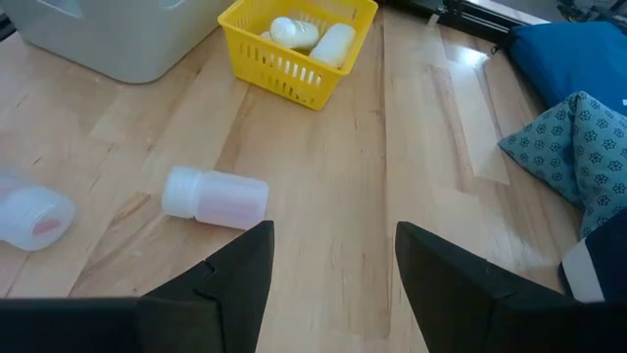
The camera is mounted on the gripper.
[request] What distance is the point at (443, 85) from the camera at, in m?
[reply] approximately 0.385 metres
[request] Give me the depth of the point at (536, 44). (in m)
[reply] approximately 0.432 metres
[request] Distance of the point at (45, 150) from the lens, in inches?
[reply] approximately 8.3 inches
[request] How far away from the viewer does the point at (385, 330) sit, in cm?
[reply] approximately 20.0 centimetres
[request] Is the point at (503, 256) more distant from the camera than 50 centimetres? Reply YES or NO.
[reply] NO
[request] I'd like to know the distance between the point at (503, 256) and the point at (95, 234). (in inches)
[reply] approximately 11.7 inches
